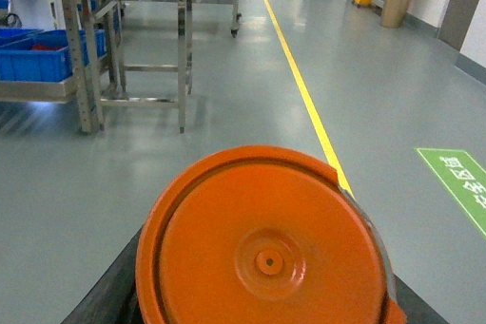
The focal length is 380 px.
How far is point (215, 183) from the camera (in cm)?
7.0
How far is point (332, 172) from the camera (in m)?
0.071
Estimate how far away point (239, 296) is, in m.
0.067
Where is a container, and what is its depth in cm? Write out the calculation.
Pixel: (263, 267)
Endpoints: (137, 255), (386, 255)
Size in pixels = 386 − 137 = 249 px
Physical size ≈ 4.5 cm
Depth = focal length × physical size / size in pixels = 380 × 4.5 / 249 = 6.9 cm
